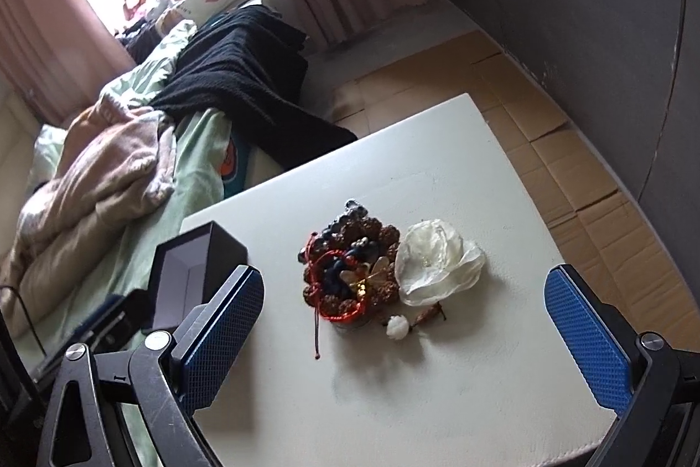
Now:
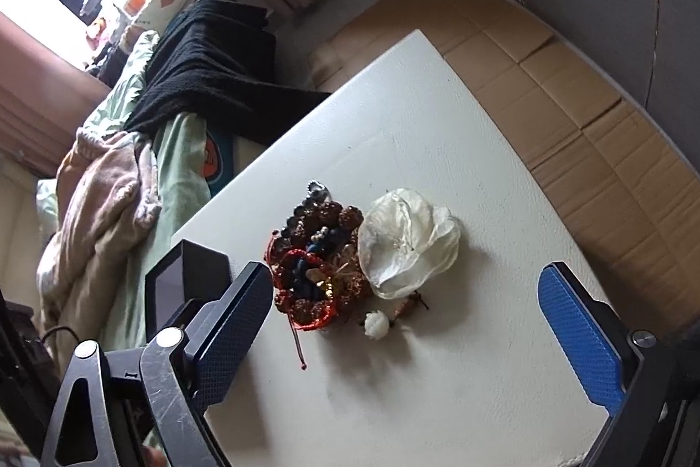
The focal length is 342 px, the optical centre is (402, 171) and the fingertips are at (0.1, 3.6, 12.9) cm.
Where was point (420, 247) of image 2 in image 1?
[450, 266]
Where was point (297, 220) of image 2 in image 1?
[340, 227]
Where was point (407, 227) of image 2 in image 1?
[443, 249]
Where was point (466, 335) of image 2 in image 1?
[477, 345]
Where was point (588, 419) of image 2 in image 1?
[591, 421]
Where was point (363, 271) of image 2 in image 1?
[396, 279]
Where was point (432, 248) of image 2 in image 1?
[459, 269]
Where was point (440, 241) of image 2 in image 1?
[467, 265]
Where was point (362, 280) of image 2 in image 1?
[393, 286]
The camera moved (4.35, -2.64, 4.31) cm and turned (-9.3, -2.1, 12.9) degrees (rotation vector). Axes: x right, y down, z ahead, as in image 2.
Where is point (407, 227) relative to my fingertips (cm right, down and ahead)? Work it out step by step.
Same point in image 1: (443, 249)
Lens distortion: small
Corrected for the turn = (443, 249) rotated by (9.3, 2.1, -12.9) degrees = (465, 181)
Disparity in x = 465 - 407 = 58 px
Pixels from centre = 465 - 402 = 63 px
Depth = (focal length * move right - pixels from centre * move ahead) / disparity = (342 * 4.35 - 63 * 4.31) / 58 = (1487.7 - 271.53) / 58 = 1216.17 / 58 = 21.0 cm
Right of the camera = (x - centre x) * depth / focal length = (407 - 402) * 21.0 / 342 = 0.3 cm
Down from the camera = (y - centre y) * depth / focal length = (227 - 171) * 21.0 / 342 = 3.4 cm
From the fingertips = (right, down, depth) - fingertips = (0.3, 3.4, 21.0) - (0.1, 3.6, 12.9) = (0.2, -0.2, 8.1) cm
Between the fingers? no
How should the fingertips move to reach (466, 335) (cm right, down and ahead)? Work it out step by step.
Same point in image 1: (477, 345)
Lens distortion: significant, but it mostly cancels in the depth
Corrected for the turn = (477, 345) rotated by (9.3, 2.1, -12.9) degrees = (514, 261)
Disparity in y = 261 - 335 = -74 px
Pixels from centre = 261 - 171 = 90 px
Depth = (focal length * move down - pixels from centre * move ahead) / disparity = (342 * (-2.64) - 90 * 4.31) / (-74) = (-902.88 - 387.9) / (-74) = -1290.78 / (-74) = 17.4 cm
Right of the camera ~ 3.6 cm
Down from the camera ~ 9.3 cm
From the fingertips = (right, down, depth) - fingertips = (3.6, 9.3, 17.4) - (0.1, 3.6, 12.9) = (3.5, 5.7, 4.5) cm
Between the fingers? no
